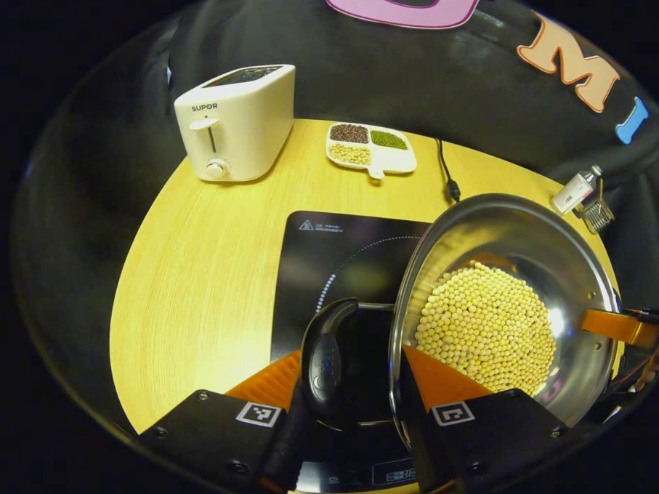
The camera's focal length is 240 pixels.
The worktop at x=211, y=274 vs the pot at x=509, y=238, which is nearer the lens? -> pot
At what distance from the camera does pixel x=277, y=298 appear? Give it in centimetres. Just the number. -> 18.3
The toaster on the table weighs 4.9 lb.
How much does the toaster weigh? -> 4.9 lb
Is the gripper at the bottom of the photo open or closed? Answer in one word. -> Open
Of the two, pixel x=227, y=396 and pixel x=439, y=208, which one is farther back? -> pixel x=439, y=208
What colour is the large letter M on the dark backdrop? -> Orange
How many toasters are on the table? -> There is one toaster on the table.
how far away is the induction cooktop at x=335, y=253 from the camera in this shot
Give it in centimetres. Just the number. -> 20.8
